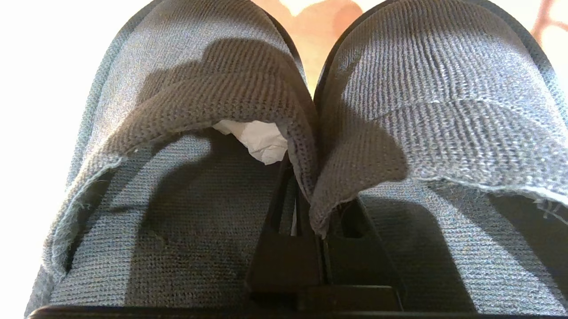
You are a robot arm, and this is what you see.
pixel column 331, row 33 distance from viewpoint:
36.6 cm.
